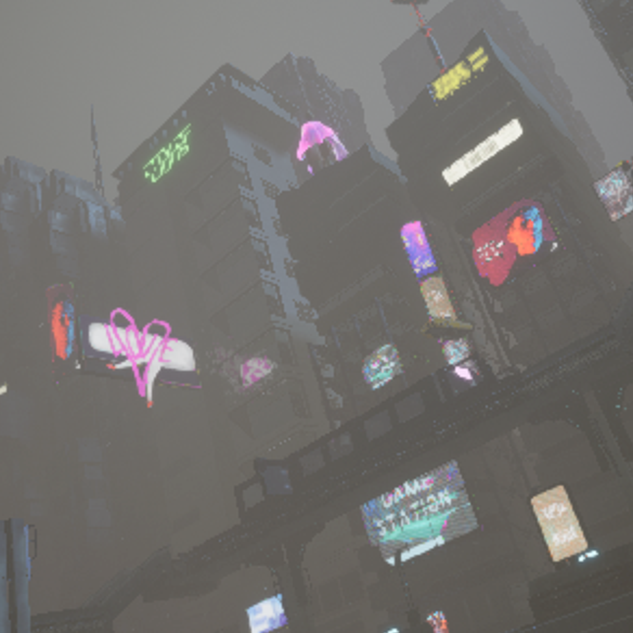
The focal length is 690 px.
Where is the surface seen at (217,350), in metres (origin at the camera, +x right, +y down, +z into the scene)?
(-10.37, 3.79, 80.10)

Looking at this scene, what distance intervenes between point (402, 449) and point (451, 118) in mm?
30467

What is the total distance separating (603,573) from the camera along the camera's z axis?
3302cm

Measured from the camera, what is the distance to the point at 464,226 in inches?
2155

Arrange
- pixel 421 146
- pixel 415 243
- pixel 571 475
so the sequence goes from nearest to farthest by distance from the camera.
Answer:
1. pixel 571 475
2. pixel 421 146
3. pixel 415 243

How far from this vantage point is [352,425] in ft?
151

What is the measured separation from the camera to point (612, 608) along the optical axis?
31844 mm

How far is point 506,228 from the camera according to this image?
5072 centimetres

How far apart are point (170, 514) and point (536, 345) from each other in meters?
47.9

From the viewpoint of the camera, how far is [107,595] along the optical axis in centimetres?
4909

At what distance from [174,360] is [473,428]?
46.2m

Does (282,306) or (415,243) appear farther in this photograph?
(282,306)

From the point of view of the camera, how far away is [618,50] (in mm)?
48274

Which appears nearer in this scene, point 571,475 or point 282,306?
point 571,475

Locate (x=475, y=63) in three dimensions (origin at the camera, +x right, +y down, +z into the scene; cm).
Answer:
(1390, -2158, 5806)

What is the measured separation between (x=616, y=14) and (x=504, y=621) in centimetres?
4458

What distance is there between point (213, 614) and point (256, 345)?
27.5 metres

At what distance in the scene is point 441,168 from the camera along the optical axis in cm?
5830

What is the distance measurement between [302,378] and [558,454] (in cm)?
3320

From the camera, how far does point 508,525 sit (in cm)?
4807

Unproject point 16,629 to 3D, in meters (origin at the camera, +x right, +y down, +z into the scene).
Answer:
(-16.70, 17.93, 42.46)

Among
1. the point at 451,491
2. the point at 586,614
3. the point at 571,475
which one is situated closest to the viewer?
the point at 586,614
